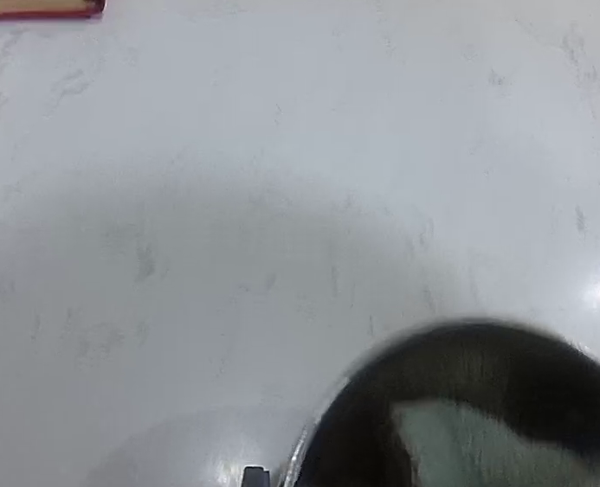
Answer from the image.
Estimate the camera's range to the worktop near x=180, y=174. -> 25.9 cm
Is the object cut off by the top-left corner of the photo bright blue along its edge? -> No, its edge is red rather than bright blue.
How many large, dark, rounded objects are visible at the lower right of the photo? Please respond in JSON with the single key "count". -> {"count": 1}
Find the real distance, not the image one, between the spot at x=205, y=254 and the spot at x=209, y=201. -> 2.4 cm
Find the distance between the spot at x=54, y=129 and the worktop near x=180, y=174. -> 5.9 cm
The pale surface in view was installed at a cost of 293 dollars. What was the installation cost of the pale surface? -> The pale surface cost 293 dollars to install.
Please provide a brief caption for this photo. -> Dark round object on a pale marbled surface
